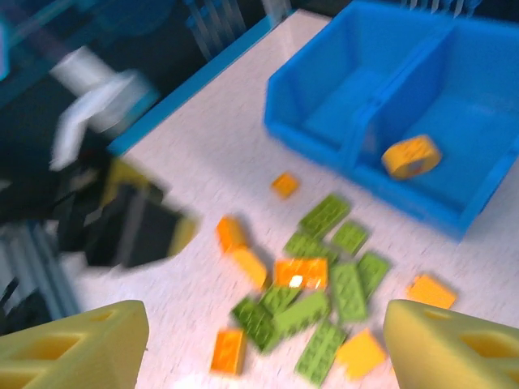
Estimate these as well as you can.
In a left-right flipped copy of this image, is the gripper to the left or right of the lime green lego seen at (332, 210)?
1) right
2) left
1
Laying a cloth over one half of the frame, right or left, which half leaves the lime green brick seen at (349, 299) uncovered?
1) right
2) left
2
